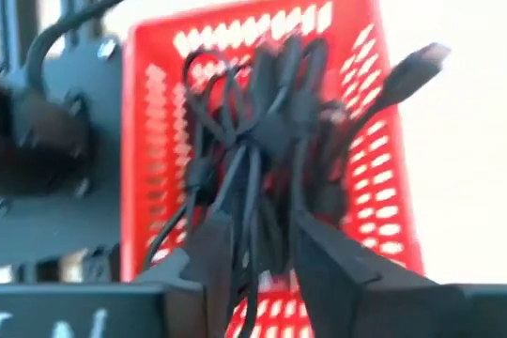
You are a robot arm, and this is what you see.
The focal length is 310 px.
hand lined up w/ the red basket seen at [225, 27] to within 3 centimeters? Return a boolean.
False
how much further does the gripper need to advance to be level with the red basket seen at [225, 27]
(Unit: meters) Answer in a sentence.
Along the tool axis, the red basket seen at [225, 27] sits beyond the tool tip by 0.059 meters.
